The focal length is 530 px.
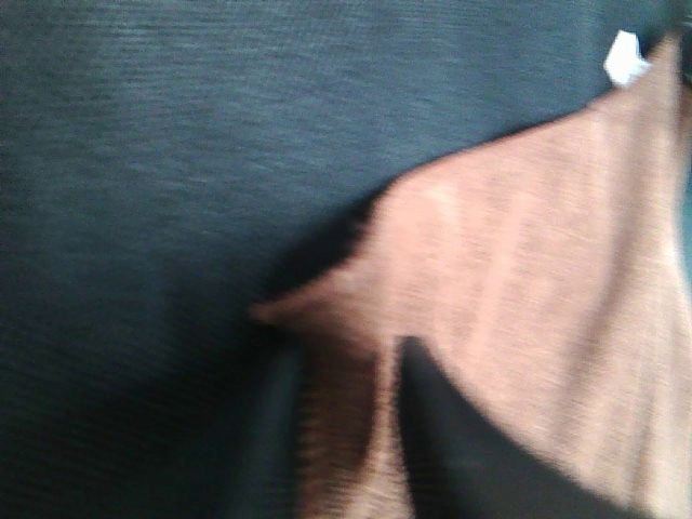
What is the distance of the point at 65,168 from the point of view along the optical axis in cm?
7.8

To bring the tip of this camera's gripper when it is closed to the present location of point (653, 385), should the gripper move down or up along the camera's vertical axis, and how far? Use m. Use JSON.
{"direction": "down", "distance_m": 0.033}

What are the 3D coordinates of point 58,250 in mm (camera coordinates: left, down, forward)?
(41, 2, 78)

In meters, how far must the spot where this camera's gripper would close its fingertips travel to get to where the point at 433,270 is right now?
0.032

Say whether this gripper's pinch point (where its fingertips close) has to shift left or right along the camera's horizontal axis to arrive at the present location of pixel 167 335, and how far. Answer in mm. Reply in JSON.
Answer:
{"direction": "left", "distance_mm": 28}

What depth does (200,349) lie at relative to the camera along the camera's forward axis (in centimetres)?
8.9

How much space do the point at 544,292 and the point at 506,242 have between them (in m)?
0.027

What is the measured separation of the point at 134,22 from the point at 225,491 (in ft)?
0.227

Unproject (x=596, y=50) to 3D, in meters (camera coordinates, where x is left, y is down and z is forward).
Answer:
(-0.088, -0.064, 0.187)

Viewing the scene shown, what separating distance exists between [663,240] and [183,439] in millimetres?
220

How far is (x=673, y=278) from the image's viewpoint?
0.245m

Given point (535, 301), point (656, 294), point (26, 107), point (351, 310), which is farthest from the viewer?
point (656, 294)

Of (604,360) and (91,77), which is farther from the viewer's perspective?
(604,360)

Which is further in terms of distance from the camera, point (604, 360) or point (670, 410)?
point (670, 410)

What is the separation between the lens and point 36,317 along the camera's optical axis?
7.6 cm

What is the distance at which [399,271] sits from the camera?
0.115 meters

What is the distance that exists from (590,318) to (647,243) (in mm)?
52

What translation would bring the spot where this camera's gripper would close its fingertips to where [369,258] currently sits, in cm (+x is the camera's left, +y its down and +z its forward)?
(-0.5, -2.7, -1.1)

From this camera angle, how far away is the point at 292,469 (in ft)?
0.312

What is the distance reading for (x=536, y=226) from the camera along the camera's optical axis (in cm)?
15.8

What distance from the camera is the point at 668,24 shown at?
0.753 feet

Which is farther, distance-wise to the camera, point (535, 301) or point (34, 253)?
point (535, 301)

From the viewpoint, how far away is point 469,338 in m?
0.137

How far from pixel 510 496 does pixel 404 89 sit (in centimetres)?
9.0

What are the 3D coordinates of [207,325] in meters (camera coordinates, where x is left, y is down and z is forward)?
(0.023, 0.015, 0.089)

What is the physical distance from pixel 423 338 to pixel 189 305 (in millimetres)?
57

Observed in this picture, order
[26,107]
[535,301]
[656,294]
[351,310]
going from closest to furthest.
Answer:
[26,107] → [351,310] → [535,301] → [656,294]
